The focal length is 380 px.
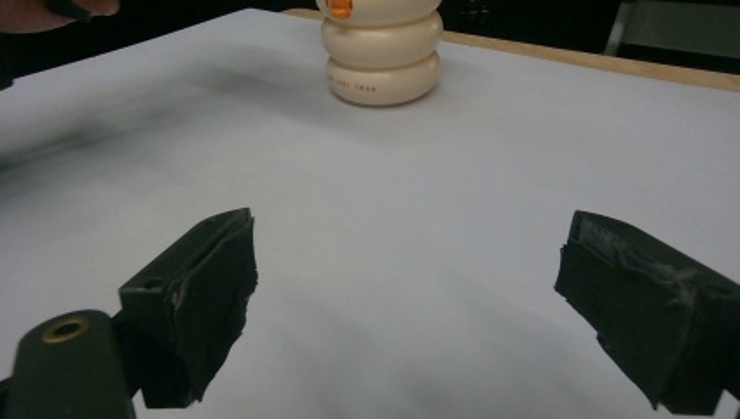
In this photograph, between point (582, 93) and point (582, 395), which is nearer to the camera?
point (582, 395)

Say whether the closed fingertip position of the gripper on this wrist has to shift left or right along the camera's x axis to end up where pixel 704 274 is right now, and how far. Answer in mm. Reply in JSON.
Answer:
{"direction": "right", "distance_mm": 48}

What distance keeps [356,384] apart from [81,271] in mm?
166

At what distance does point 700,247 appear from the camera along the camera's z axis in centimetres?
18.9

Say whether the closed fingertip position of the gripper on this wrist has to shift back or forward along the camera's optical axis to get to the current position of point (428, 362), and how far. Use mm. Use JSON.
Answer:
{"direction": "forward", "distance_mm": 43}

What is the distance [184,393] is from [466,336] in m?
0.124

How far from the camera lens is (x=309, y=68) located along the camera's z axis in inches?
15.88

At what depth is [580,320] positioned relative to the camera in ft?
0.538

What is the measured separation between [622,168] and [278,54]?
1.215 ft

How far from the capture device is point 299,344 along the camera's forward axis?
16.5 centimetres

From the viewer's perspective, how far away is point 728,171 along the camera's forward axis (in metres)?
0.231

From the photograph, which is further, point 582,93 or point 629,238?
point 582,93

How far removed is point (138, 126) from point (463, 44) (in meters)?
0.373

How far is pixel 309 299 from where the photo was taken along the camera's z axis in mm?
182

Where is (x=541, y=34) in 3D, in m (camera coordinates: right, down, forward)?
(0.728, -0.737, 1.592)

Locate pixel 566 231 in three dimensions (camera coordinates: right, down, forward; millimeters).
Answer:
(106, 12, 203)

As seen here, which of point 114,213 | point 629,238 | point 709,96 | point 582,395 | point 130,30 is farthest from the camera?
point 130,30

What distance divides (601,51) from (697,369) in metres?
1.780

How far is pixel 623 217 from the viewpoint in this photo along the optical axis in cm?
20.8

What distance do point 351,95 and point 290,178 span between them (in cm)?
10.6

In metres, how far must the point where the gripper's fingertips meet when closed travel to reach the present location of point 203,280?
0.060

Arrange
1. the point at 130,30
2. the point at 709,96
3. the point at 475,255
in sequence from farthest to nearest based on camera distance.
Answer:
1. the point at 130,30
2. the point at 709,96
3. the point at 475,255

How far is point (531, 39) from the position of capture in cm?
163.7

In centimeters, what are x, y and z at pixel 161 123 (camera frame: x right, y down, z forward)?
(-18.2, -7.5, 33.0)

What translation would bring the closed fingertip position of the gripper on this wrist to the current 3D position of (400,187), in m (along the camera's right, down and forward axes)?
(0.011, -0.020, 0.129)

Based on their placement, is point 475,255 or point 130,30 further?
point 130,30

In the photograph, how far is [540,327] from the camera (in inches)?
6.42
